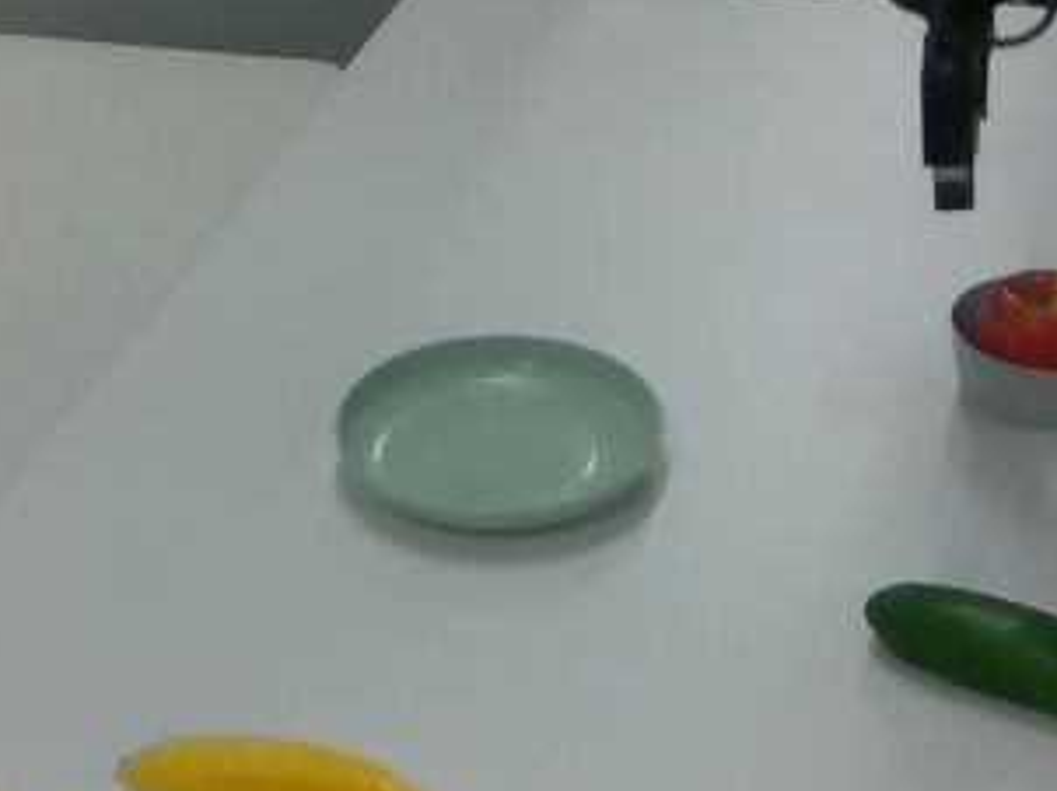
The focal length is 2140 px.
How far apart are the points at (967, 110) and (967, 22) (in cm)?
4.7
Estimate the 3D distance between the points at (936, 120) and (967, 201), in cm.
7.3
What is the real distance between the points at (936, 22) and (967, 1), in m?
0.02
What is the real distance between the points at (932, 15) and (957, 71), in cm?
3.6
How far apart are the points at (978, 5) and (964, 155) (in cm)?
7.9
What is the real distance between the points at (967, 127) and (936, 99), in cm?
2.3
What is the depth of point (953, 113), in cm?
114.5
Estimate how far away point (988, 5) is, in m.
1.14
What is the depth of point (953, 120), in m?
1.15
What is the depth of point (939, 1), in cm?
113.9
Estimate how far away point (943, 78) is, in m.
1.14
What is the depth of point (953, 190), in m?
1.20
